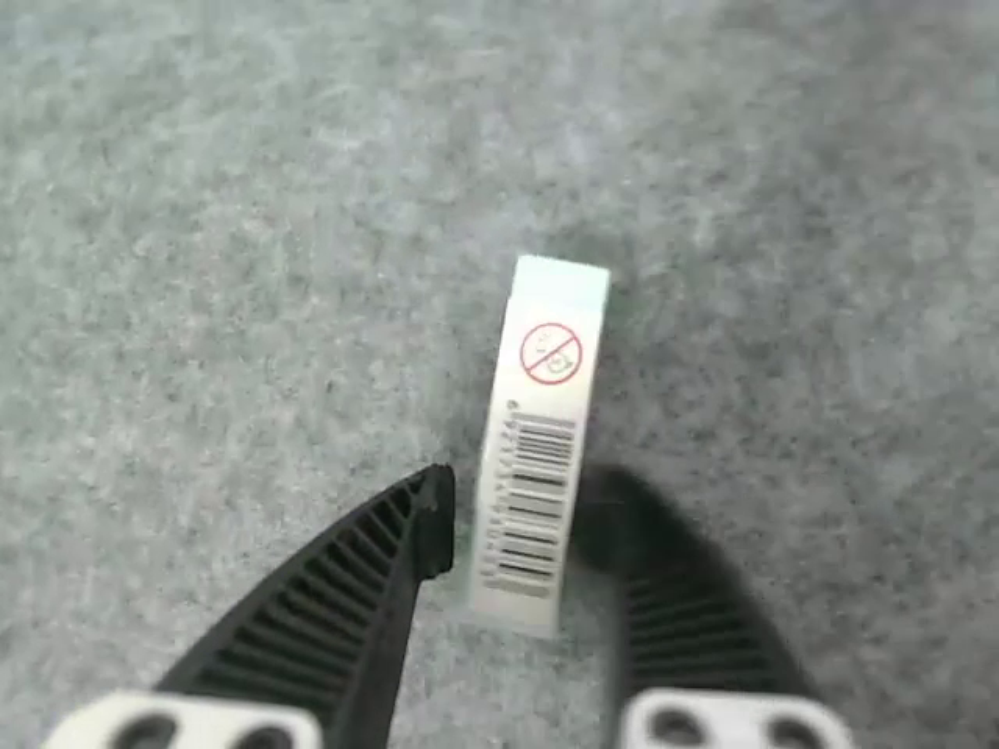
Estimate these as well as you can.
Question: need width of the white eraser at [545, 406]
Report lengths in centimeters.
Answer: 1.6 cm

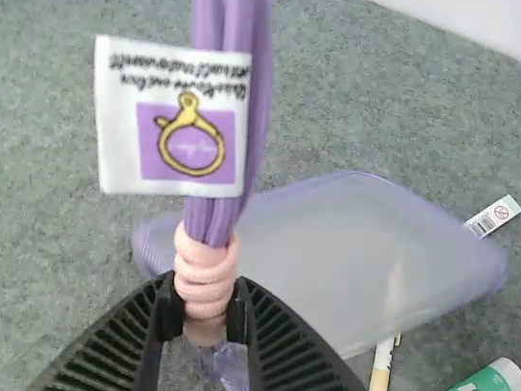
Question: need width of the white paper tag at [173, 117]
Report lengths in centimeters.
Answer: 2.9 cm

